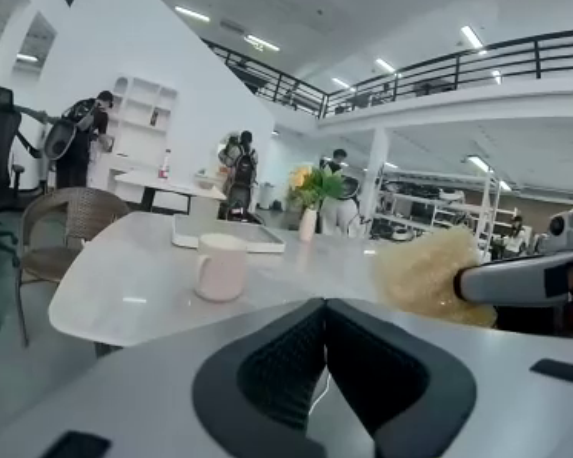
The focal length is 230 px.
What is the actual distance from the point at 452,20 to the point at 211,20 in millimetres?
5309

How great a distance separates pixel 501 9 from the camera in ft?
5.306

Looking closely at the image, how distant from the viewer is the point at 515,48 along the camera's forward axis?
163.1 cm

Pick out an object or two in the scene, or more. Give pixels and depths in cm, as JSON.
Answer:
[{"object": "cup", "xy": [223, 268], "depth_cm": 36.9}]

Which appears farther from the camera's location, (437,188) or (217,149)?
(217,149)

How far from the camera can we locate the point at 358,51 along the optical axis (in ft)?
13.342

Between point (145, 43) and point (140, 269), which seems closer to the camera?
point (140, 269)

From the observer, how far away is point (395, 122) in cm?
342.6

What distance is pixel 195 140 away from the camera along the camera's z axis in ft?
10.833

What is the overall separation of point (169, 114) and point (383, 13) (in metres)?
4.239

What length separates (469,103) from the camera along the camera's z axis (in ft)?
7.402

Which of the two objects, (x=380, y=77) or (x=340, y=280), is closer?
(x=340, y=280)

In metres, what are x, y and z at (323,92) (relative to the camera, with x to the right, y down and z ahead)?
(0.892, -3.510, 5.288)

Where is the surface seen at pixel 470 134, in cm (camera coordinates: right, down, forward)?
(288.6, -140.8, 275.1)

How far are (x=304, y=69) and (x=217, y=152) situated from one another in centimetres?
361.6

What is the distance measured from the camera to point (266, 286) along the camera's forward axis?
47.1cm

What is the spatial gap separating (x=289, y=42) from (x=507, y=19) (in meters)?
4.679

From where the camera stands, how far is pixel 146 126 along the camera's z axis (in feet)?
9.383
